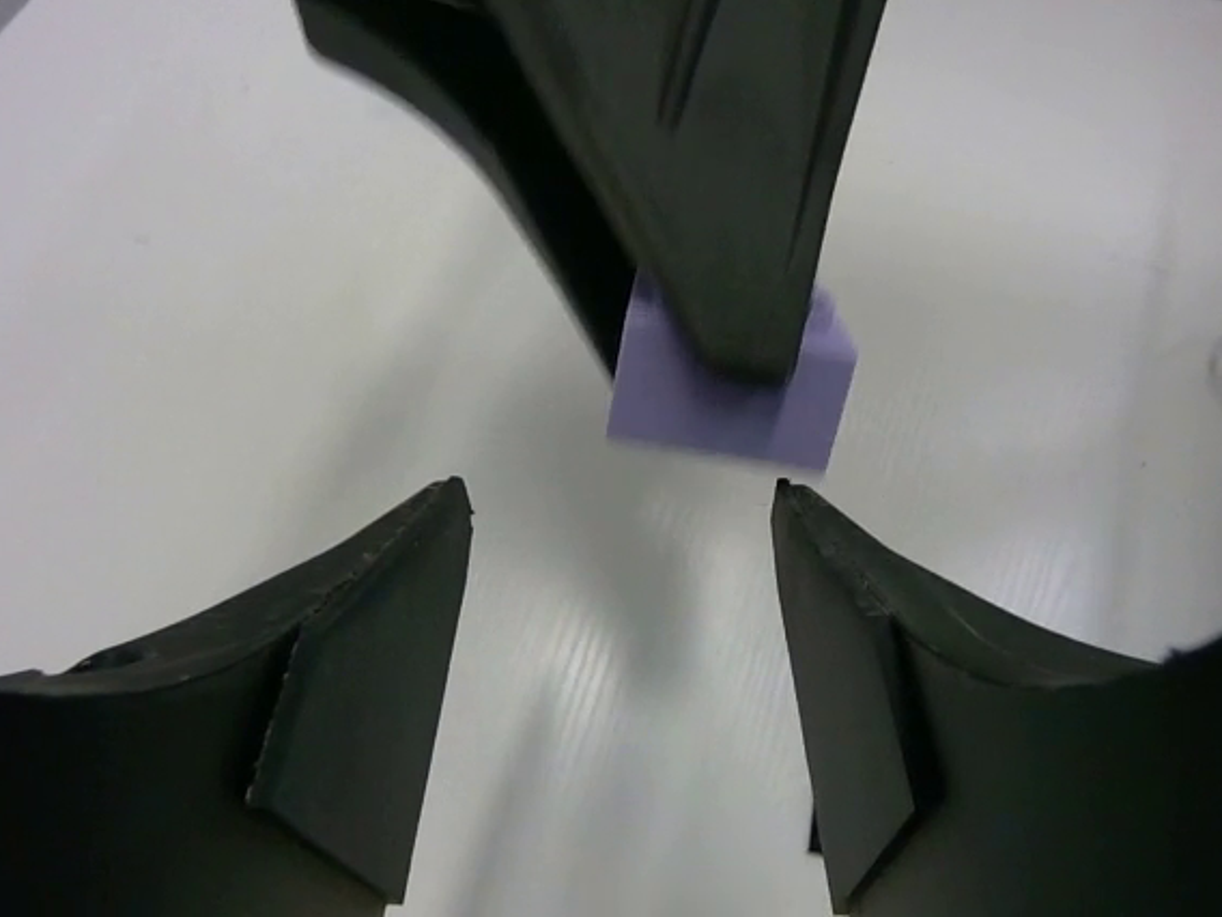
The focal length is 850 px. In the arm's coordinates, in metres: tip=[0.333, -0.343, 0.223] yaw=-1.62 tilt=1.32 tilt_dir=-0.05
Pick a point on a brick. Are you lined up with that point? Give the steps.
Brick: at (734, 397)
Spot straight below the gripper: (635, 673)
Gap right in the picture ≈ 0.017 m
Gap up in the picture ≈ 0.003 m
Picture right, in the arm's axes = (cos(yaw), sin(yaw)) = (cos(-1.62), sin(-1.62)) = (-0.049, -0.999)
Picture up, in the arm's axes = (-sin(yaw), cos(yaw)) = (0.999, -0.049)
Move = gap right * picture right + gap up * picture up = 0.017 * (-0.049, -0.999) + 0.003 * (0.999, -0.049) = (0.002, -0.017) m
Target = tip + move = (0.333, -0.343) + (0.002, -0.017) = (0.335, -0.360) m
Distance to move = sqrt(0.002^2 + (-0.017)^2) = 0.017 m
Lined up (within 0.02 m)? 0.017 < 0.02, so yes
